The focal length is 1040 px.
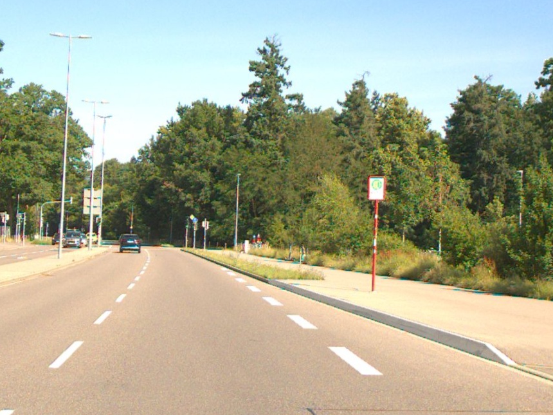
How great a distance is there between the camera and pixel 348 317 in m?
20.9

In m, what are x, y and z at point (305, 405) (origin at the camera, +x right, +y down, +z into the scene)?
(0.28, 1.77, 9.77)

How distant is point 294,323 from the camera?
1891 cm

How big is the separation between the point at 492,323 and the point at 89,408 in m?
11.1

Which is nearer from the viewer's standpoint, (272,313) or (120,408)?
(120,408)

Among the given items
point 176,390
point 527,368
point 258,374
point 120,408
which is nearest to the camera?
point 120,408

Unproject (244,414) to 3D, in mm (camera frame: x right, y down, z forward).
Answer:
(-283, 1737, 9125)

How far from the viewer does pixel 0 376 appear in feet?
36.4

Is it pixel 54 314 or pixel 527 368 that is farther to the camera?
pixel 54 314

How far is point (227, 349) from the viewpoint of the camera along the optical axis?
14.5m

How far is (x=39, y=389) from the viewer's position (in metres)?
10.2

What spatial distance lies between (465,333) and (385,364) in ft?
10.2

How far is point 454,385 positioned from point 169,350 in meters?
4.31

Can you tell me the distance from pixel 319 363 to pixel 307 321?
6.37 metres

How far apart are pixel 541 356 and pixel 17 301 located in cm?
1359

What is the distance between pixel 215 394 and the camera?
33.6ft

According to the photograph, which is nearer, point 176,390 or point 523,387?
point 176,390

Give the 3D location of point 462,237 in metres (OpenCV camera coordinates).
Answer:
(7.22, 1.11, 40.79)

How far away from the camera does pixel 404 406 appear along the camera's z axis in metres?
9.87

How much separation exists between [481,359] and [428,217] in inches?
1446

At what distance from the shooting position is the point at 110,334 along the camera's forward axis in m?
15.9

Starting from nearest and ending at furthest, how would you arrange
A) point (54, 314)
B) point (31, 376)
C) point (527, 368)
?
point (31, 376), point (527, 368), point (54, 314)

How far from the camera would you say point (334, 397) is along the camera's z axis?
34.0 ft
